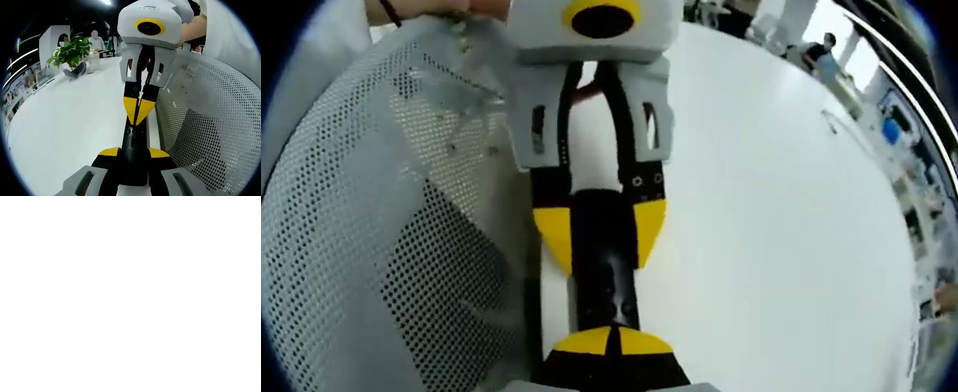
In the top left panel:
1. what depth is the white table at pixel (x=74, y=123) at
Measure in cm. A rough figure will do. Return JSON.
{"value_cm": 16}
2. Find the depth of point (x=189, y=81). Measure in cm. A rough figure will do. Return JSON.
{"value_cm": 17}
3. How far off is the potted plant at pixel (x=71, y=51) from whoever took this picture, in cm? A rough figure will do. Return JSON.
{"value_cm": 36}
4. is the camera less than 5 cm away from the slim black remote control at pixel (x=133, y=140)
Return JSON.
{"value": false}
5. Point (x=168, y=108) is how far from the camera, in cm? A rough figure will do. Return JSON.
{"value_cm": 21}
